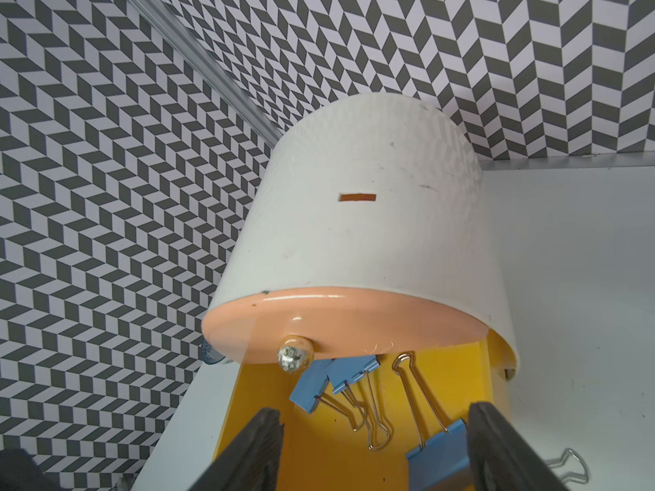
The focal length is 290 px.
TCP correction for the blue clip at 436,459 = right by 1.9 inches and down by 4.4 inches
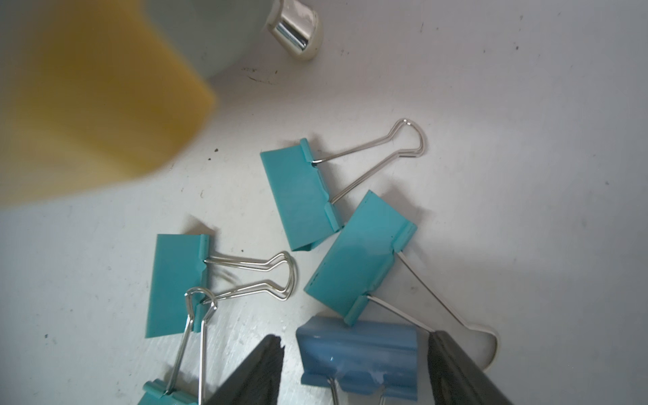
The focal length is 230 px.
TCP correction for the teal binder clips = right by 0.2 inches and up by 1.1 inches
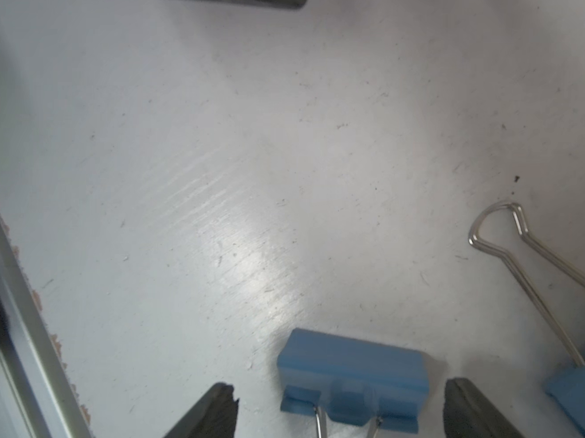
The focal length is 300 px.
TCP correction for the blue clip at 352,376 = right by 0.3 inches and up by 0.0 inches
